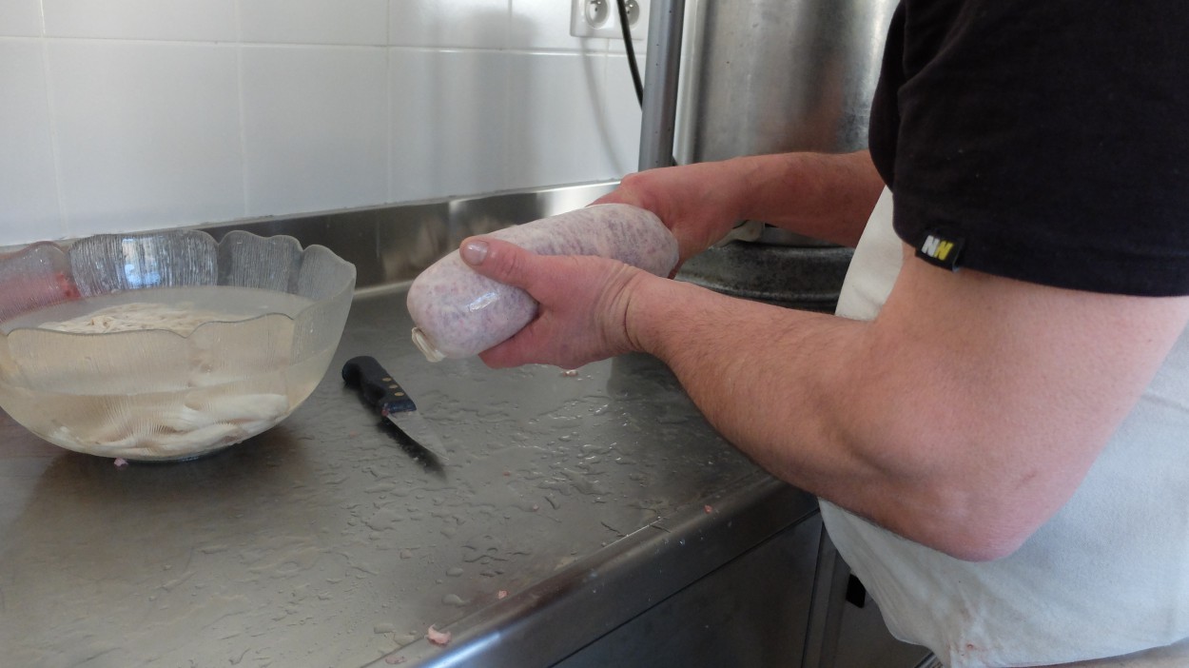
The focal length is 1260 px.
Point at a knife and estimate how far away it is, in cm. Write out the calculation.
Location: (391, 402)
Endpoints: (350, 359), (446, 459)
Apparent size = √((446 - 350)² + (459 - 359)²) = 139 px
Physical size ≈ 11.6 cm
Depth = focal length × physical size / apparent size = 1260 × 11.6 / 139 = 105.2 cm
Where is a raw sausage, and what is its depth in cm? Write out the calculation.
Location: (509, 309)
Endpoints: (414, 328), (659, 219)
Apparent size = √((659 - 414)² + (328 - 219)²) = 268 px
Physical size ≈ 19.8 cm
Depth = focal length × physical size / apparent size = 1260 × 19.8 / 268 = 93.1 cm
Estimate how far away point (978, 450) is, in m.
0.731
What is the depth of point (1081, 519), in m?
0.835
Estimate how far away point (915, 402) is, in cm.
73.8
